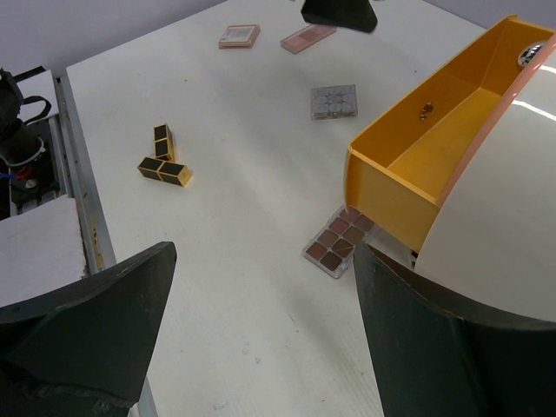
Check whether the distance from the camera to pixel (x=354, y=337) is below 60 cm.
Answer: yes
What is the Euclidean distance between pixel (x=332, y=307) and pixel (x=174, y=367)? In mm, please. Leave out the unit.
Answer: 172
